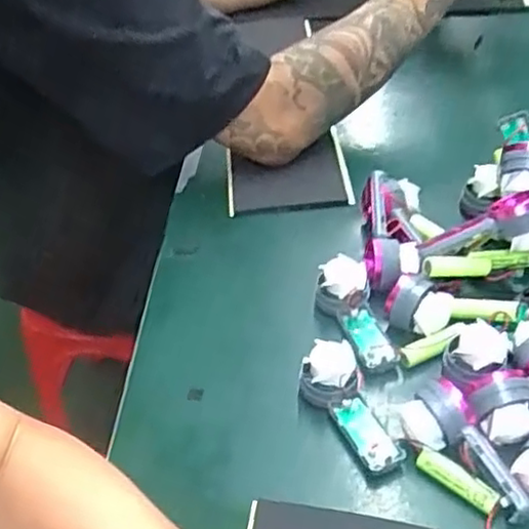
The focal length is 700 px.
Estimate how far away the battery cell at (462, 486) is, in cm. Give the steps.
Edge pixels: (417, 452), (496, 507)
Real span ≈ 5.7 cm
Span in pixels = √((496 - 417)² + (507 - 452)²) = 96 px
Depth = focal length · real span / span in pixels = 700 · 5.7 / 96 = 41.6 cm
